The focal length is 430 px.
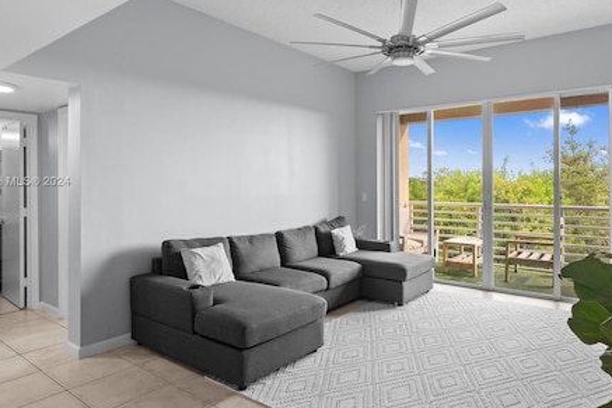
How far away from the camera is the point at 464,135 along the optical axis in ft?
18.9

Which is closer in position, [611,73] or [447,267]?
[611,73]

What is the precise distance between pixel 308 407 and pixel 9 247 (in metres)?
4.42

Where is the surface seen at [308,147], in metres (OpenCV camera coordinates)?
(0.05, -0.78, 5.88)

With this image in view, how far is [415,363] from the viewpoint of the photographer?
11.0ft

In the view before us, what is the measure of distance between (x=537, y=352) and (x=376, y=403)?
1630mm

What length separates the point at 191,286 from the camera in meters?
3.49

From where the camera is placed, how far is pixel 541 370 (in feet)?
10.4

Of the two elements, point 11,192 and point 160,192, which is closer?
point 160,192

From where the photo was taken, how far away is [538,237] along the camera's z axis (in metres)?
5.22

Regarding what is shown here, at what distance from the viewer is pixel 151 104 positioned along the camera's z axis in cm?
401

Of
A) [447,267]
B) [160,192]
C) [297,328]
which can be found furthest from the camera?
[447,267]

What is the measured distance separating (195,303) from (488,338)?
8.41 ft

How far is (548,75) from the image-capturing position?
4839mm

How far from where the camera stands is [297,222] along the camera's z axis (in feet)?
19.0

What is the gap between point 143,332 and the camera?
379cm

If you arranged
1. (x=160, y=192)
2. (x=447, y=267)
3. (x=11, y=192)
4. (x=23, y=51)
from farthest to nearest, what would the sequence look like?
(x=447, y=267)
(x=11, y=192)
(x=160, y=192)
(x=23, y=51)

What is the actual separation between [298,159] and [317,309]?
2.69 meters

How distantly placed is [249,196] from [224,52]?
5.34 ft

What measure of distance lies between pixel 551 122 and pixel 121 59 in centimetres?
477

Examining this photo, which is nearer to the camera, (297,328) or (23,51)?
(23,51)

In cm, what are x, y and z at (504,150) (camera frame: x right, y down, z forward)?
(259, -69, 534)

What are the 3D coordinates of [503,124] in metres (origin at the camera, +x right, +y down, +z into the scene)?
(2.58, -1.04, 5.34)
